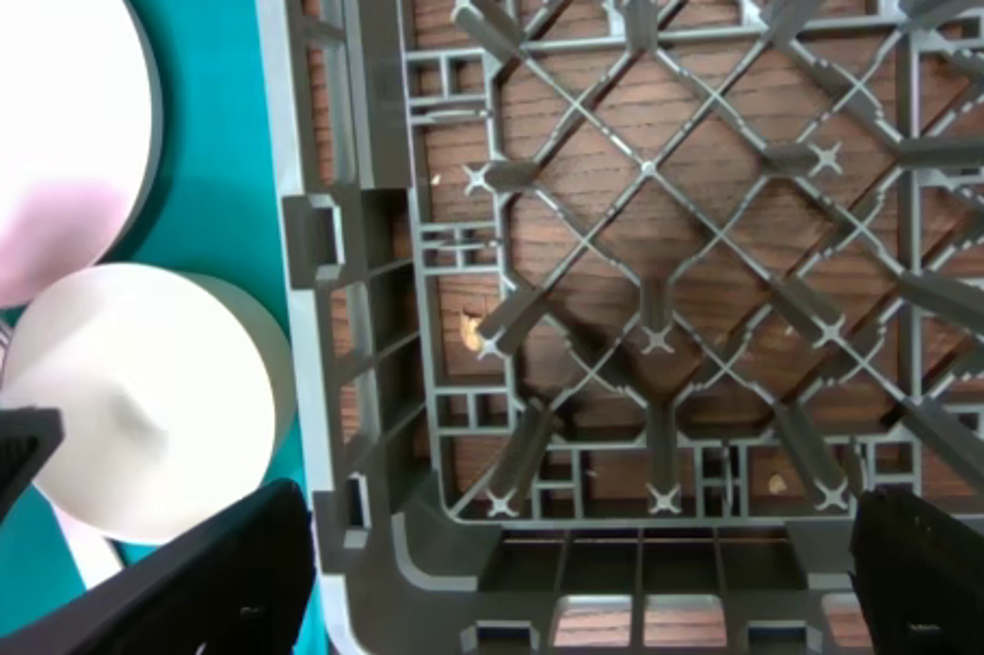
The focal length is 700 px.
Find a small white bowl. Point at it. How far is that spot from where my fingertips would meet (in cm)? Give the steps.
Where the fingertips would meet: pixel (579, 520), depth ≈ 9.5 cm
Small white bowl: pixel (148, 351), depth ≈ 30.0 cm
Forward = object depth - fingertip depth = 30.0 - 9.5 = 20.5 cm
Right of the fingertips ≈ -18.7 cm
Down from the fingertips ≈ 0.3 cm
Straight-line distance = √(forward² + right² + down²) = √(20.5² + (-18.7)² + 0.3²) = 27.7 cm
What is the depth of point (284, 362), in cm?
29.9
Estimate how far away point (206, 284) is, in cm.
28.9
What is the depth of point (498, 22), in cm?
23.6
